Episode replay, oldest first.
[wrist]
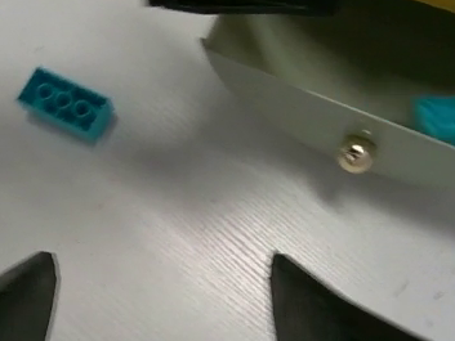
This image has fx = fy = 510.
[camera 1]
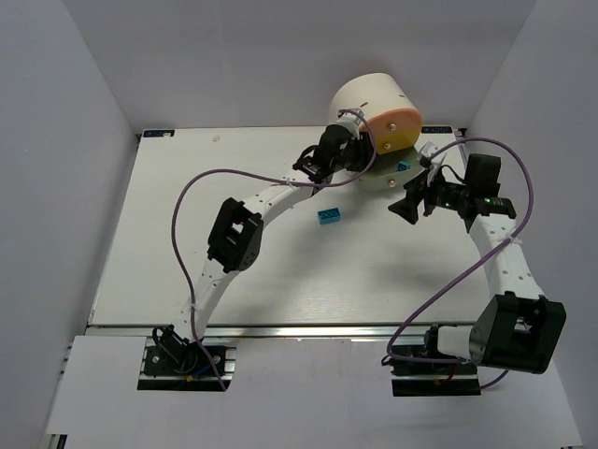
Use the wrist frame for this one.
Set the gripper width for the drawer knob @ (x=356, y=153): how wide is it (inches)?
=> 0.8 inches
